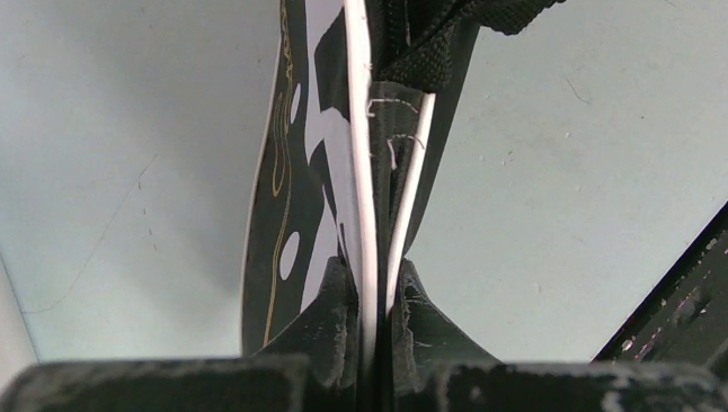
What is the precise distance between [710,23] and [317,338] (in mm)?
314

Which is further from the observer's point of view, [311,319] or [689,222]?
[689,222]

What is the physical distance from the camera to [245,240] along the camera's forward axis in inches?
13.09

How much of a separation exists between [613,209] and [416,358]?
0.251m

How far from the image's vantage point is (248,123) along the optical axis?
0.336 metres

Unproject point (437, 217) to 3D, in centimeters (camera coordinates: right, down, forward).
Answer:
(4.7, 0.8, 30.4)

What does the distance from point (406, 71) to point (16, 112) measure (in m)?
0.392

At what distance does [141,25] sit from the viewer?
36.0 cm

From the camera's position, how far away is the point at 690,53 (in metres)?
0.276

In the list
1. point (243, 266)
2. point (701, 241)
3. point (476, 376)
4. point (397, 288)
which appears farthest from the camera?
point (243, 266)

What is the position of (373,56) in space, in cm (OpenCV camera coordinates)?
(0.2, -3.1, 10.1)

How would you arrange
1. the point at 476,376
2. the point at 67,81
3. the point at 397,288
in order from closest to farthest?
the point at 476,376, the point at 397,288, the point at 67,81

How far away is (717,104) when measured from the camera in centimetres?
27.1

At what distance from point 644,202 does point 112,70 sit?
373mm

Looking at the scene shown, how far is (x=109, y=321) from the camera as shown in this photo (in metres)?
0.351

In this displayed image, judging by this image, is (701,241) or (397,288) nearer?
(397,288)

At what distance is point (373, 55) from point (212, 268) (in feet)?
0.879

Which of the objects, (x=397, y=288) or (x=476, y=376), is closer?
(x=476, y=376)

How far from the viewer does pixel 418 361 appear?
73 millimetres

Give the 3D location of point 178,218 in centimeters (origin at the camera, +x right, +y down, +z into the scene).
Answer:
(-12.9, 0.9, 34.4)

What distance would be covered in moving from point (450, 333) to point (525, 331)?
0.224 metres

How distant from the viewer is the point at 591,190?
0.284 meters

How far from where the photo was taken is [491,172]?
298 mm
